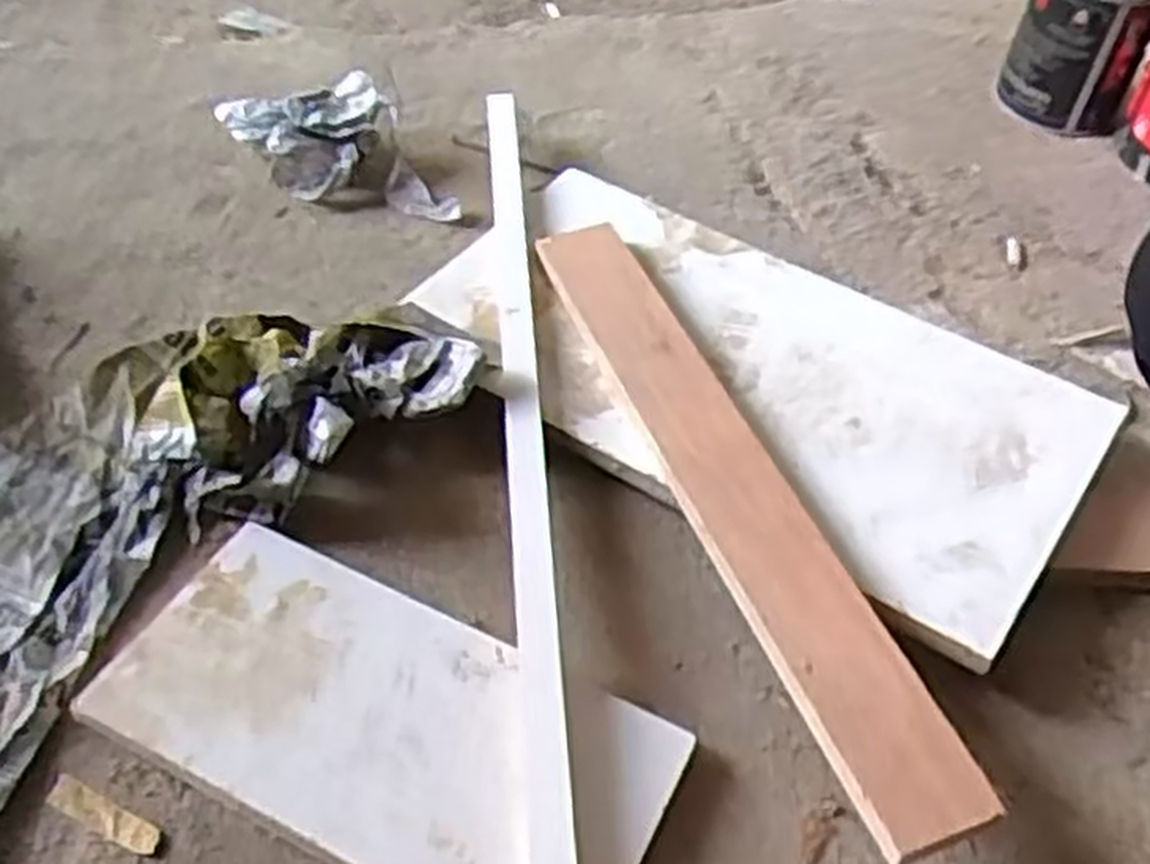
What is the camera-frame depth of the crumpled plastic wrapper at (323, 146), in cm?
86.2
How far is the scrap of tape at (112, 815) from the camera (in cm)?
53.2
